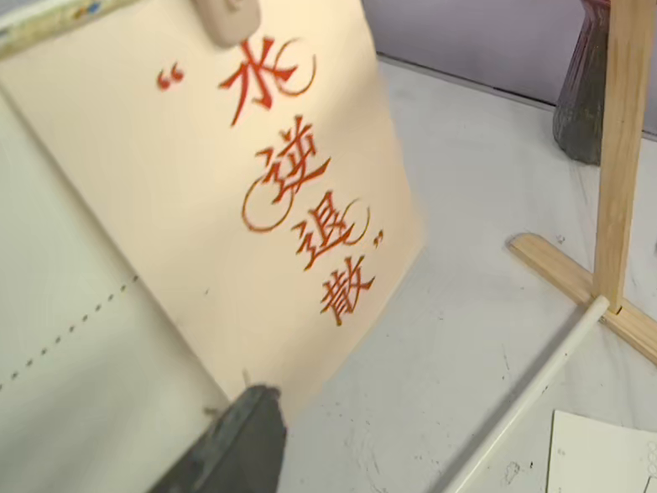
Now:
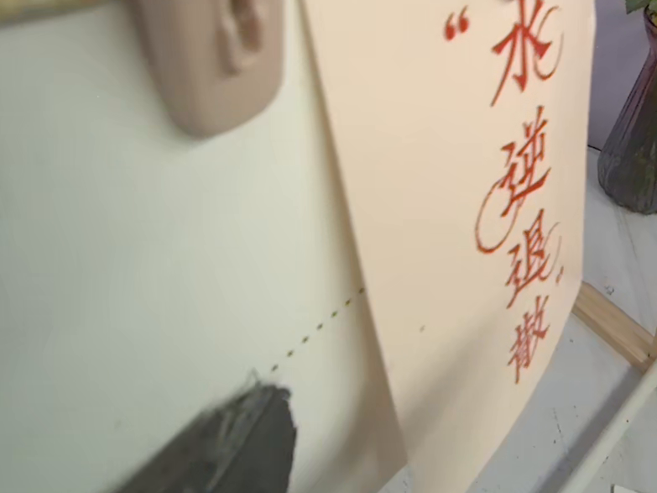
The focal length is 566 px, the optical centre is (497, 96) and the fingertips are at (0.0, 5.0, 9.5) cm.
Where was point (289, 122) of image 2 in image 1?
[20, 168]
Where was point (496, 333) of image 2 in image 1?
[299, 290]
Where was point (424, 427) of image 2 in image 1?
[238, 365]
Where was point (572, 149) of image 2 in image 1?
[355, 140]
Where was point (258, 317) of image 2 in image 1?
[31, 307]
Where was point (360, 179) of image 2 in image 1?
[102, 199]
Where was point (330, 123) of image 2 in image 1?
[59, 165]
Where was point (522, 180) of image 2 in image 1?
[292, 174]
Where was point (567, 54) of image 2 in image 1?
[325, 70]
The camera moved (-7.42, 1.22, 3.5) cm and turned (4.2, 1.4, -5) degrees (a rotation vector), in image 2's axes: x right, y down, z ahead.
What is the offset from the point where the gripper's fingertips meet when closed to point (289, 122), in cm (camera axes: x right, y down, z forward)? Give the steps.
In image 1: (20, 168)
Lens distortion: small
Without the rotation = (20, 168) rotated by (-4.2, -1.4, 5) degrees = (-15, 169)
Shift in x = -15 - 289 = -304 px
Pixels from centre = -15 - 497 = -512 px
Depth = (focal length * move right - pixels from centre * move ahead) / shift = (566 * (-7.42) - (-512) * 3.5) / (-304) = (-4199.72 - (-1792)) / (-304) = -2407.72 / (-304) = 7.9 cm
Right of the camera = (x - centre x) * depth / focal length = (289 - 497) * 7.9 / 566 = -2.9 cm
Down from the camera = (y - centre y) * depth / focal length = (122 - 96) * 7.9 / 566 = 0.4 cm
Offset = (right, down, depth) - fingertips = (-2.9, 0.4, 7.9) - (0.0, 5.0, 9.5) = (-2.9, -4.6, -1.6) cm
Is that point where the fingertips would close? no
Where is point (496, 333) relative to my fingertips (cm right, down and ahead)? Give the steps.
In image 1: (299, 290)
Lens distortion: small
Without the rotation = (299, 290) rotated by (-4.2, -1.4, 5) degrees = (259, 320)
Shift in x = 259 - 496 = -237 px
Pixels from centre = 259 - 497 = -238 px
Depth = (focal length * move right - pixels from centre * move ahead) / shift = (566 * (-7.42) - (-238) * 3.5) / (-237) = (-4199.72 - (-833)) / (-237) = -3366.72 / (-237) = 14.2 cm
Right of the camera ~ 0.0 cm
Down from the camera ~ 5.6 cm
Offset = (right, down, depth) - fingertips = (0.0, 5.6, 14.2) - (0.0, 5.0, 9.5) = (0.0, 0.6, 4.7) cm
Is that point where the fingertips would close? no
